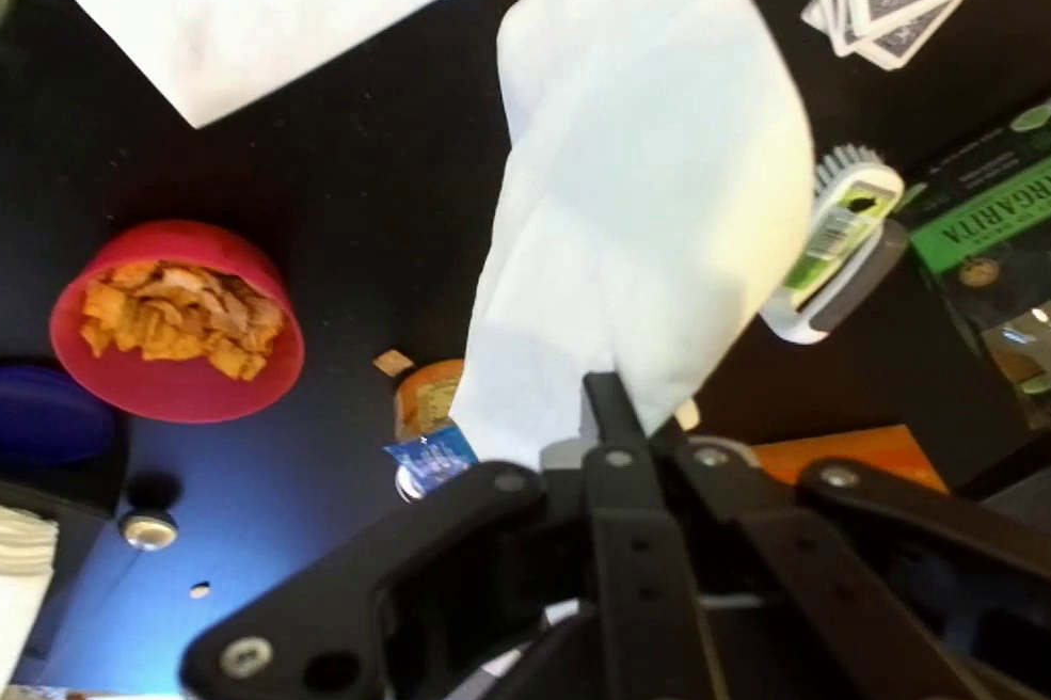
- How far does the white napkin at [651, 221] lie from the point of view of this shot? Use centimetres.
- About 15.8 cm
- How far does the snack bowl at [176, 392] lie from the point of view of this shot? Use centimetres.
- About 44.1 cm
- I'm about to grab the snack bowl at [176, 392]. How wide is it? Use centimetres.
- About 12.4 cm
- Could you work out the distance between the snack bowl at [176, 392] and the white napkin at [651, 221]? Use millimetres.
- About 355 mm
